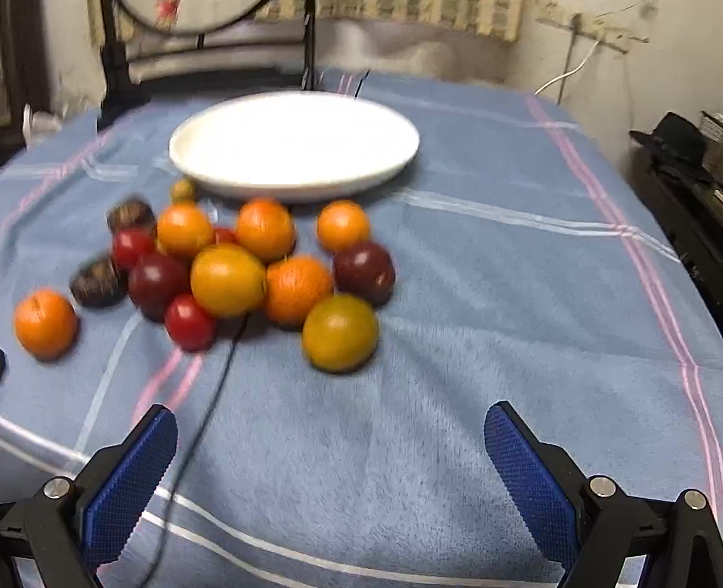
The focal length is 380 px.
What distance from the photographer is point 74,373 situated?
18.1cm

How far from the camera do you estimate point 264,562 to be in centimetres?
12.9

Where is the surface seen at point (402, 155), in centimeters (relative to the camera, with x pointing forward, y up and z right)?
(35.1, 13.3, 4.1)

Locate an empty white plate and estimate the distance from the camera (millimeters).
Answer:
[295, 145], 399 millimeters

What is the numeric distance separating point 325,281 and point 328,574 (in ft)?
0.491

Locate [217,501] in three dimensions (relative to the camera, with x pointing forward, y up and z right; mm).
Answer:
(145, -94, -63)

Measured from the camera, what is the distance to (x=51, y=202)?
30.9 cm

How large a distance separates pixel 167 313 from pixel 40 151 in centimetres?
50.6

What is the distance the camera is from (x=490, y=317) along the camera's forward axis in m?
0.239

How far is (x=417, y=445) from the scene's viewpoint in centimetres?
17.4

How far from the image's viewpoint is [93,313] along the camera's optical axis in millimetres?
215

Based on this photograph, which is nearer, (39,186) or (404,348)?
(404,348)

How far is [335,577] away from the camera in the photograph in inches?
5.03

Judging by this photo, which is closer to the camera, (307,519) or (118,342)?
(307,519)

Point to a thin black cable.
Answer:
(206, 419)

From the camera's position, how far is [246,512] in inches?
5.67

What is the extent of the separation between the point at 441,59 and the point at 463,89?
1.698 feet

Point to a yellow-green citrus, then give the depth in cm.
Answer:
[340, 333], 18.9 cm

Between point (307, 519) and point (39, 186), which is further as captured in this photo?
point (39, 186)

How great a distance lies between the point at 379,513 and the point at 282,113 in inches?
17.78
